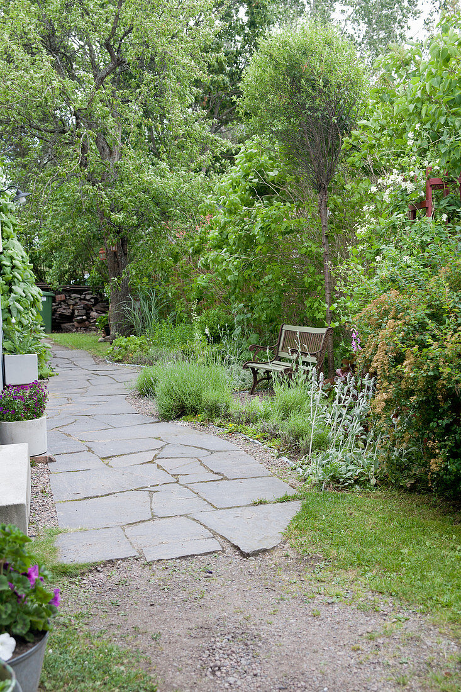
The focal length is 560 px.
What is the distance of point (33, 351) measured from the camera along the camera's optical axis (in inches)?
209

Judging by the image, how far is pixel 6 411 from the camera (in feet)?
13.9

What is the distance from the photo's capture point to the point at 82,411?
20.3ft

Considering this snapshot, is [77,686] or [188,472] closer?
[77,686]

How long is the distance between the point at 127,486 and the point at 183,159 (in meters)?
8.94

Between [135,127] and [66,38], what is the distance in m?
2.12

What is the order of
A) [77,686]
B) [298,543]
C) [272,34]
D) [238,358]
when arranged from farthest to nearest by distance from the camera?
[238,358], [272,34], [298,543], [77,686]

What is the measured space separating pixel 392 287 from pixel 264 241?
333 cm

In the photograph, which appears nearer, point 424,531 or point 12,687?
point 12,687

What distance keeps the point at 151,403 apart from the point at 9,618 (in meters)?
5.02

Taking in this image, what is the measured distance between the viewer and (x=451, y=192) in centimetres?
441

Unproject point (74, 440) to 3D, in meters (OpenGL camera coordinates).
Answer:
(-1.41, -0.85, -5.04)

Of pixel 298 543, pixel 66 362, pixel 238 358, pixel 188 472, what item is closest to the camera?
pixel 298 543

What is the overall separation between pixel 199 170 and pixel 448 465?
1048 centimetres

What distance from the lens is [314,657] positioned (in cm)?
210

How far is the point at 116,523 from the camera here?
3303 mm

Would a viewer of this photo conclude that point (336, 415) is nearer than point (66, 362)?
Yes

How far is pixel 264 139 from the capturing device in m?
7.12

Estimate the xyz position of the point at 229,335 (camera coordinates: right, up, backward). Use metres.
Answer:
(-0.02, 0.16, -8.83)

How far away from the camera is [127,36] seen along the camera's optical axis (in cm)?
1040

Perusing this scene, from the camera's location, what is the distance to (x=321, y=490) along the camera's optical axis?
384 centimetres

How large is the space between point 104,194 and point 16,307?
5.07 m

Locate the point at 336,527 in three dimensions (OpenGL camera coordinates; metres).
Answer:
(0.60, -1.03, -3.18)
